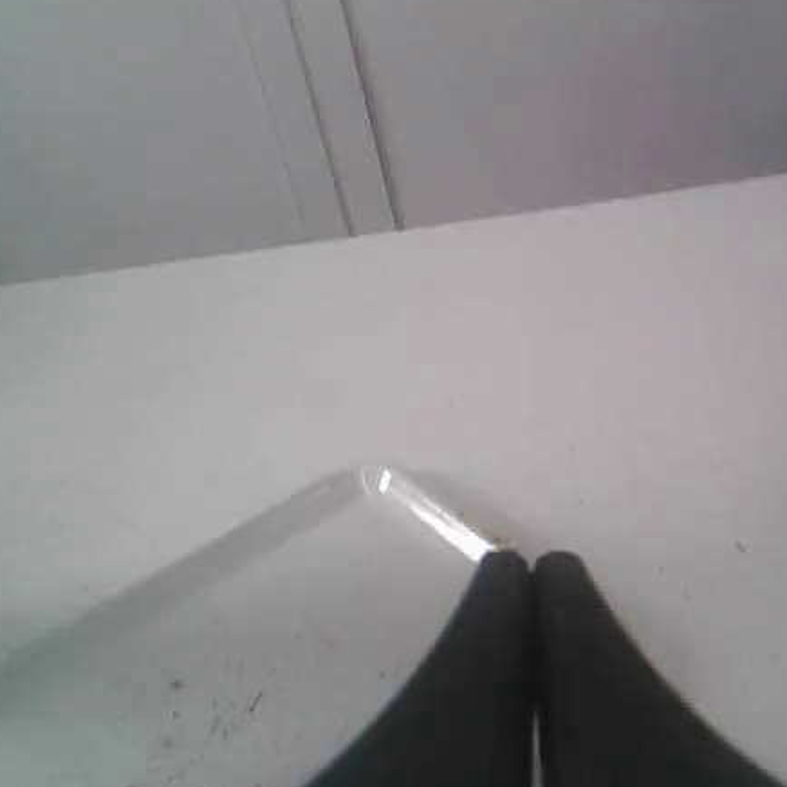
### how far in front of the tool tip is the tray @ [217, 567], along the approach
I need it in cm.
24.9

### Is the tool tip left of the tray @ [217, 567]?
no

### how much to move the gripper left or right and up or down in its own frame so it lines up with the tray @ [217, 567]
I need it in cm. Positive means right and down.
(-13.2, 14.7)

